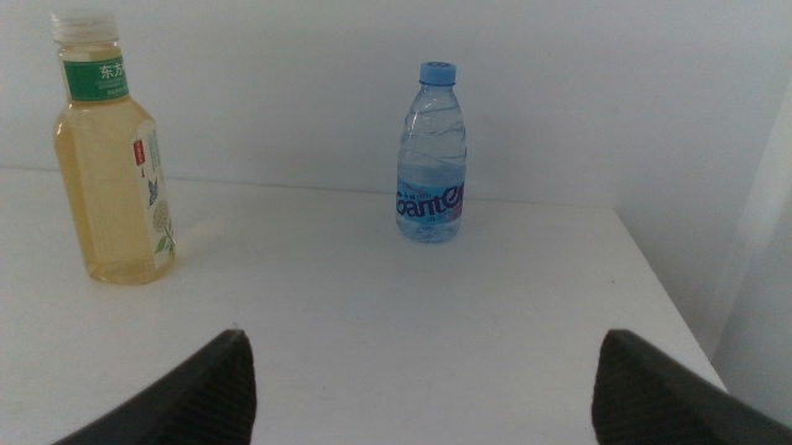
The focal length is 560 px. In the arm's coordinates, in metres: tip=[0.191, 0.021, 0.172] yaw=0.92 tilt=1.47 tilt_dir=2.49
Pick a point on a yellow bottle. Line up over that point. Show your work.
Yellow bottle: pixel (105, 129)
Spot straight below the gripper: below the image
Gap right in the image ~ -0.209 m
Gap up in the image ~ 0.287 m
Image right, in the arm's axes = (cos(yaw), sin(yaw)) = (cos(0.92), sin(0.92)) = (0.606, 0.796)
Image up, in the arm's axes = (-sin(yaw), cos(yaw)) = (-0.796, 0.606)
Move = gap right * image right + gap up * image up = -0.209 * (0.606, 0.796) + 0.287 * (-0.796, 0.606) = (-0.355, 0.008) m
Target = tip + move = (0.191, 0.021) + (-0.355, 0.008) = (-0.164, 0.029) m
Length of the move = sqrt((-0.355)**2 + 0.008**2) = 0.355 m
Lined up already (within 0.02 m)? 0.355 >= 0.02, so no
